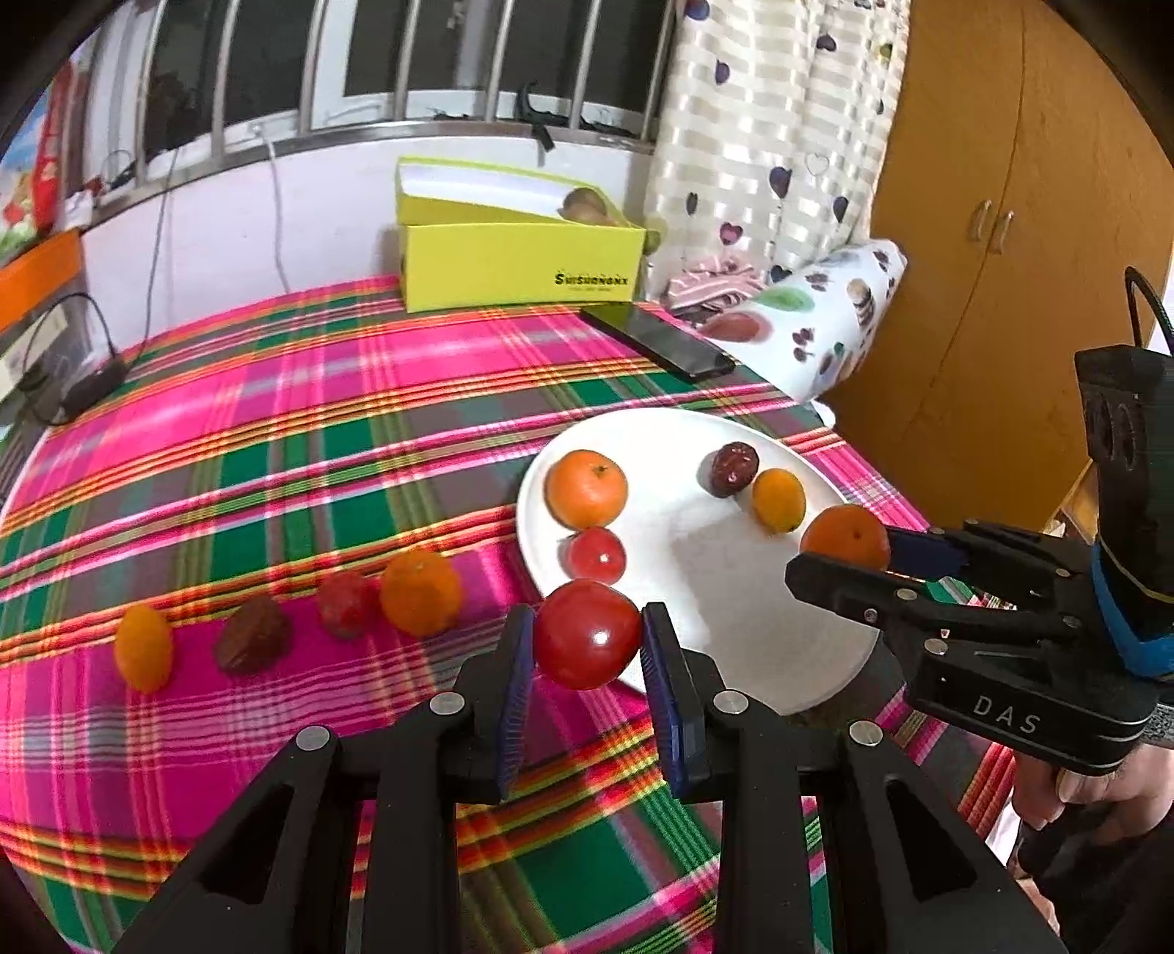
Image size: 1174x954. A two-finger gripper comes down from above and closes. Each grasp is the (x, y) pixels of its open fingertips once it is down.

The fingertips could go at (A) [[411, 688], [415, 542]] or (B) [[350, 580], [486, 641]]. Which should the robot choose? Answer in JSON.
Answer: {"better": "A", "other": "blocked"}

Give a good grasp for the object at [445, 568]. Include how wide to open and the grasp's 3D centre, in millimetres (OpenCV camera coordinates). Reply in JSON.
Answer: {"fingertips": [[423, 680], [426, 545]], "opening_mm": 69, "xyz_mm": [-69, 46, 180]}

